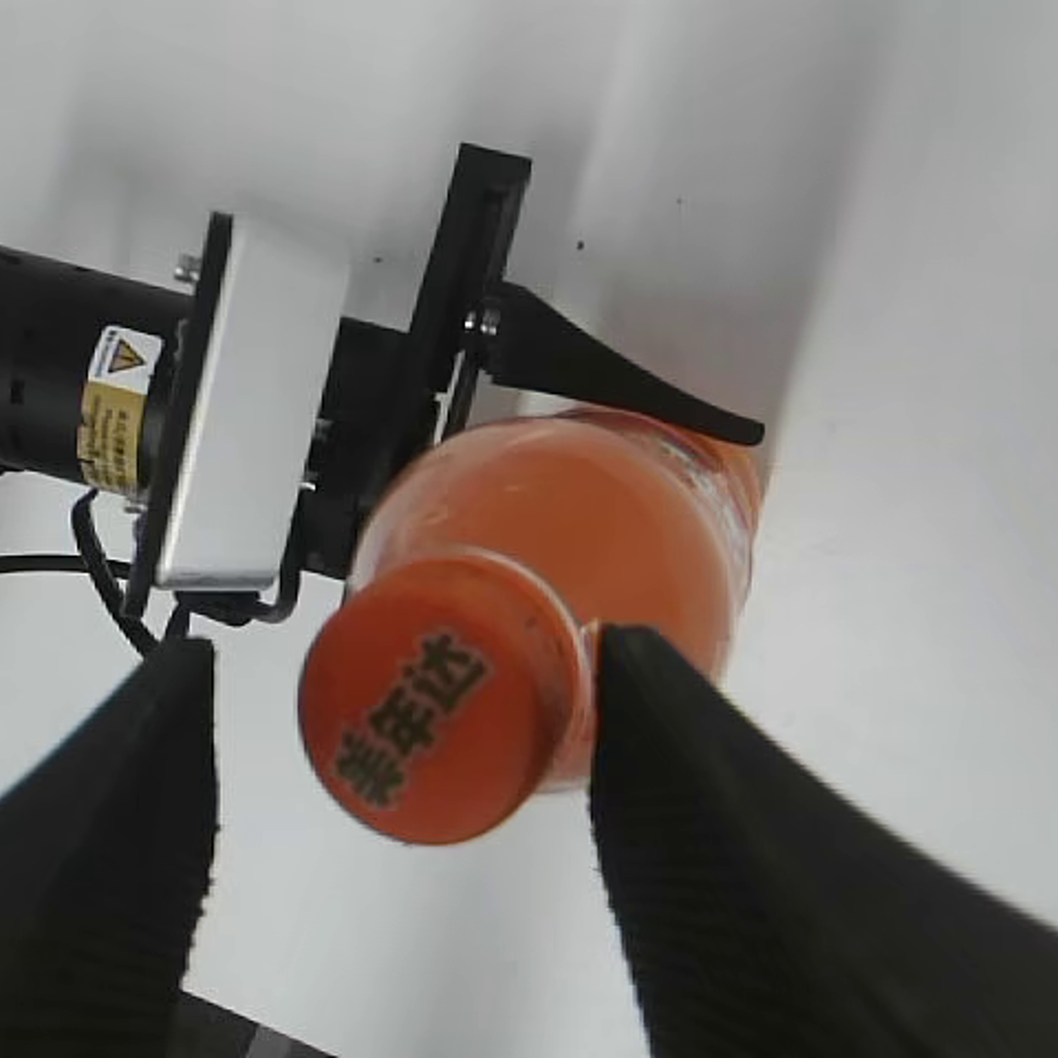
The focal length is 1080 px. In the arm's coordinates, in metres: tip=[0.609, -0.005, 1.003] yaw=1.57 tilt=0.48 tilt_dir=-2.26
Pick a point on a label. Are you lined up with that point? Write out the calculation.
Label: pixel (126, 353)
Going straight down, the gripper lands at: (688, 466)
Gap right in the picture ≈ -0.146 m
Gap up in the picture ≈ 0.041 m
Picture right, in the arm's axes = (cos(yaw), sin(yaw)) = (cos(1.57), sin(1.57)) = (0.001, 1.000)
Picture up, in the arm's axes = (-sin(yaw), cos(yaw)) = (-1.000, 0.001)
Move = gap right × picture right + gap up × picture up = -0.146 × (0.001, 1.000) + 0.041 × (-1.000, 0.001) = (-0.041, -0.146) m
Goal = tip + move = (0.609, -0.005) + (-0.041, -0.146) = (0.568, -0.151) m
Length of the move = √((-0.041)² + (-0.146)²) = 0.152 m
Lined up (within 0.02 m)? 0.152 ≥ 0.02, so no
